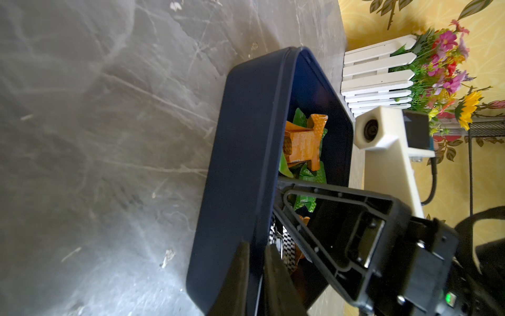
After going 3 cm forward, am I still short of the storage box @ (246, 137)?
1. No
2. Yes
2
